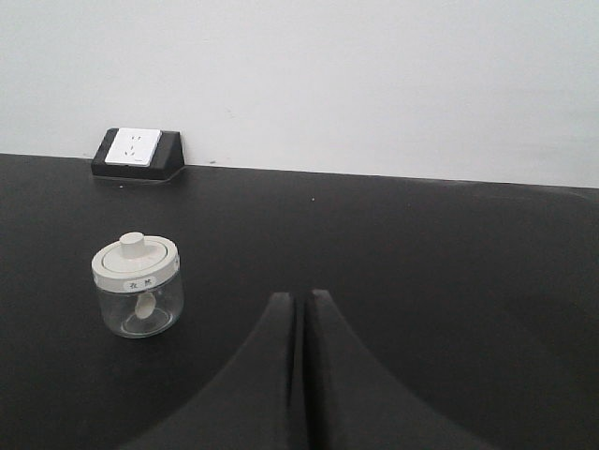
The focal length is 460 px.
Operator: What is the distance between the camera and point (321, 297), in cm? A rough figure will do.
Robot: 12 cm
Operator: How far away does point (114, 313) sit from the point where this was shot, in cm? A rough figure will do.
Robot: 44 cm
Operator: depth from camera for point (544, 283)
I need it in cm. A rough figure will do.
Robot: 55 cm
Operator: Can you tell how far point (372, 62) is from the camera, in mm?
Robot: 780 mm
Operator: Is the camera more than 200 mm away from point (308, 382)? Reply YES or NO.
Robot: NO
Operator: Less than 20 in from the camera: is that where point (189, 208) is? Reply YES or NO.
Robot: NO
